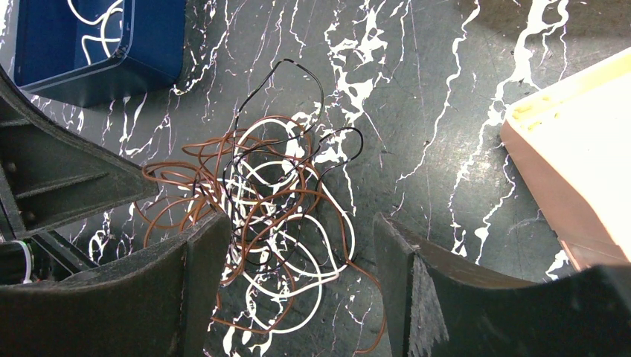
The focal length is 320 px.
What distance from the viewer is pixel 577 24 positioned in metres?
0.178

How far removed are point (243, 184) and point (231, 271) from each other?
7.2cm

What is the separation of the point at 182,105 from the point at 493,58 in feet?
0.860

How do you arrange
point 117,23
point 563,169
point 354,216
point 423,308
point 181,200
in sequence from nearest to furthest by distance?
point 423,308
point 563,169
point 354,216
point 181,200
point 117,23

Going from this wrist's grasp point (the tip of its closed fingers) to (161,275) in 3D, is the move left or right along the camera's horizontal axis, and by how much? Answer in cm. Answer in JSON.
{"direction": "left", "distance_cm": 3.2}

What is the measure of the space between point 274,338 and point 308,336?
0.029 meters

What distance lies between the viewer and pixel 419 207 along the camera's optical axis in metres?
0.207

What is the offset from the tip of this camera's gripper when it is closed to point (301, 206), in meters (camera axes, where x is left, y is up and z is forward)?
(0.003, -0.001, 0.094)

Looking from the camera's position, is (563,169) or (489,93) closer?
(563,169)

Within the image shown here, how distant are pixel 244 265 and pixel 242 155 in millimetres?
89

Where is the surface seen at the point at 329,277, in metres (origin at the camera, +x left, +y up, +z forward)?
(-0.009, -0.068, 0.227)

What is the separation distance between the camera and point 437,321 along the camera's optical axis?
0.237 ft

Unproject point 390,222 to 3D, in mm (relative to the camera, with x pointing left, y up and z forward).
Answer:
(-29, -16, 126)

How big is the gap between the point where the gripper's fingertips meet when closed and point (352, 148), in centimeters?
9.7

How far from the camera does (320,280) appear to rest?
0.749 feet

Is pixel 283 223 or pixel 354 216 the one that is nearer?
pixel 354 216

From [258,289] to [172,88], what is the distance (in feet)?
0.695

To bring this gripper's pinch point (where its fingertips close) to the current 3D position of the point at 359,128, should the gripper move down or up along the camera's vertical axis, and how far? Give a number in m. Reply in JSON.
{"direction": "up", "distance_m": 0.055}

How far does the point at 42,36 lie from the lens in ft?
1.190

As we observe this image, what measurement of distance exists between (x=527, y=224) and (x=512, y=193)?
0.063 feet

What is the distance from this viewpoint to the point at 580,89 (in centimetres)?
16.3

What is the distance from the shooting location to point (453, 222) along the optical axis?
19.7cm

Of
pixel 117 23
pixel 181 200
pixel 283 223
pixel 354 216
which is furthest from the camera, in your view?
pixel 117 23

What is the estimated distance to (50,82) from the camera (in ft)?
1.018

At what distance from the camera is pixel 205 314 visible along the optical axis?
11.6 cm

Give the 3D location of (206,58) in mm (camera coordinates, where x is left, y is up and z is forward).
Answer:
(102, 115, 300)

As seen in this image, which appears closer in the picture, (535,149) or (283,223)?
(535,149)
